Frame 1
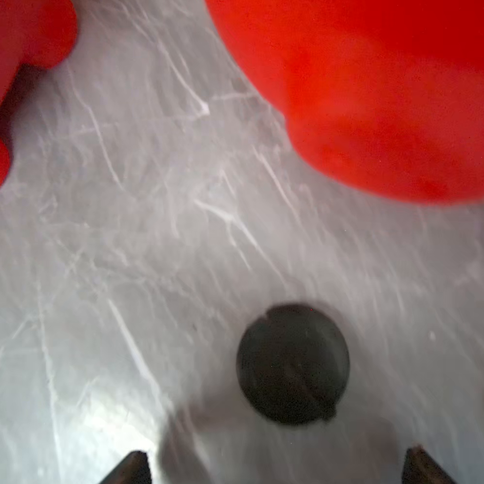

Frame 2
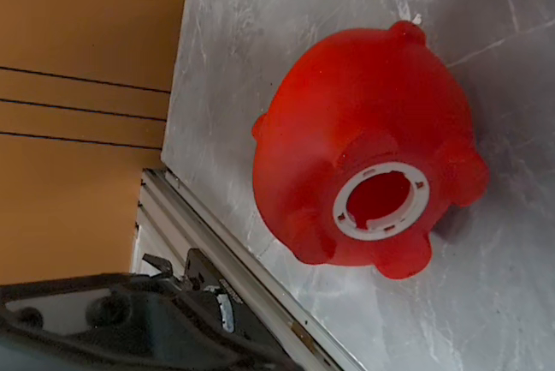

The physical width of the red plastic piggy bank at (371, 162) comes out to 99 millimeters.
